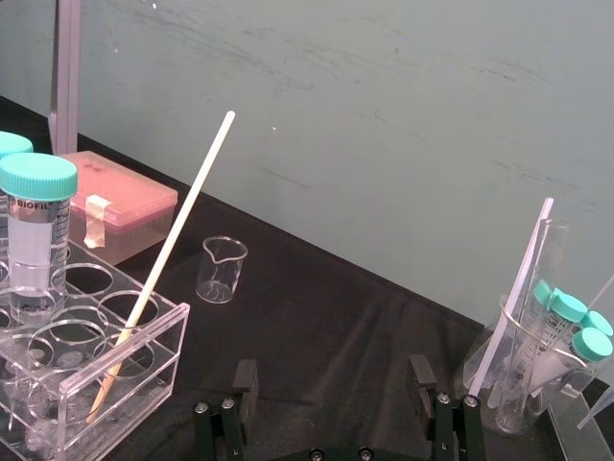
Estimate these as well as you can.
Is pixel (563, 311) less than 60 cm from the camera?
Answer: Yes
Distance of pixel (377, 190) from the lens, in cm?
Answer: 73.0 cm
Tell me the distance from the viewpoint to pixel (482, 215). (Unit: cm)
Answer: 68.4 cm
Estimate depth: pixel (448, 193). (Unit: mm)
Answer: 690 mm
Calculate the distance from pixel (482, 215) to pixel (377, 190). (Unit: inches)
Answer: 7.7 in
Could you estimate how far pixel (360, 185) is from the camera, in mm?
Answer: 738 mm
